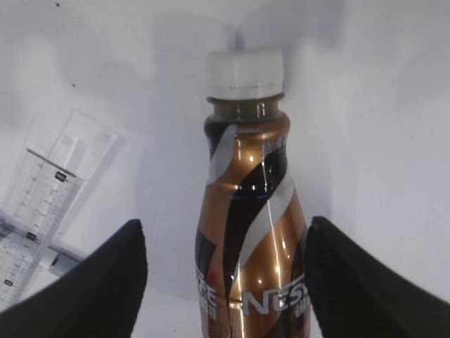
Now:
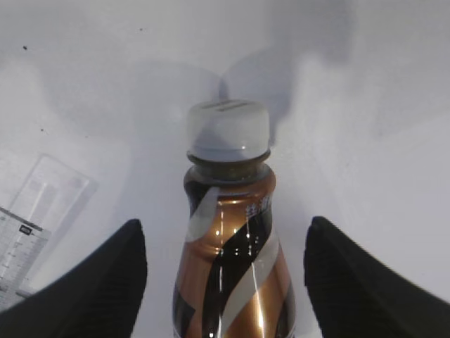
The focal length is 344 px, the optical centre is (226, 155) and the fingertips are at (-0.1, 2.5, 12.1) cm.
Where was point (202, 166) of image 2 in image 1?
[221, 107]
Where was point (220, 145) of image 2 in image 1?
[237, 83]
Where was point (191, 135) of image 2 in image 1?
[210, 78]
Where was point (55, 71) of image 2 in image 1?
[84, 27]
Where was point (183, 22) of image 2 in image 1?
out of view
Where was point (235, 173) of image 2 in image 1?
[252, 111]
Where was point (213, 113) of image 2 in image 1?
[230, 53]
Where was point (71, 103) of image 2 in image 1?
[98, 59]
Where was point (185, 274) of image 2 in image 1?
[207, 213]
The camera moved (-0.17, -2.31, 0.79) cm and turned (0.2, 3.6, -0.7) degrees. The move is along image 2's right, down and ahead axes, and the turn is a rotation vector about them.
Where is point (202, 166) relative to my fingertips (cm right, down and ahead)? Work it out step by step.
Same point in image 1: (221, 107)
Lens distortion: small
Corrected for the turn = (221, 107) rotated by (-0.2, -3.6, 0.7) degrees = (200, 108)
Disparity in y = 108 - 166 = -58 px
Pixels from centre = 108 - 155 = -47 px
Depth = (focal length · move down - pixels from centre · move ahead) / disparity = (344 · (-2.31) - (-47) · 0.79) / (-58) = (-794.64 - (-37.13)) / (-58) = -757.51 / (-58) = 13.1 cm
Right of the camera = (x - centre x) · depth / focal length = (202 - 226) · 13.1 / 344 = -0.9 cm
Down from the camera = (y - centre y) · depth / focal length = (166 - 155) · 13.1 / 344 = 0.4 cm
Offset = (right, down, depth) - fingertips = (-0.9, 0.4, 13.1) - (-0.1, 2.5, 12.1) = (-0.8, -2.1, 1.0) cm
Is that point where the fingertips would close? no
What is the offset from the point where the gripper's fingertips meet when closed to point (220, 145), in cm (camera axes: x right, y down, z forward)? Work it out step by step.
Same point in image 1: (237, 83)
Lens distortion: small
Corrected for the turn = (237, 83) rotated by (-0.2, -3.6, 0.7) degrees = (216, 84)
Disparity in y = 84 - 145 = -61 px
Pixels from centre = 84 - 155 = -71 px
Depth = (focal length · move down - pixels from centre · move ahead) / disparity = (344 · (-2.31) - (-71) · 0.79) / (-61) = (-794.64 - (-56.09)) / (-61) = -738.55 / (-61) = 12.1 cm
Right of the camera = (x - centre x) · depth / focal length = (220 - 226) · 12.1 / 344 = -0.2 cm
Down from the camera = (y - centre y) · depth / focal length = (145 - 155) · 12.1 / 344 = -0.4 cm
Offset = (right, down, depth) - fingertips = (-0.2, -0.4, 12.1) - (-0.1, 2.5, 12.1) = (-0.1, -2.9, 0.0) cm
Is that point where the fingertips would close? no
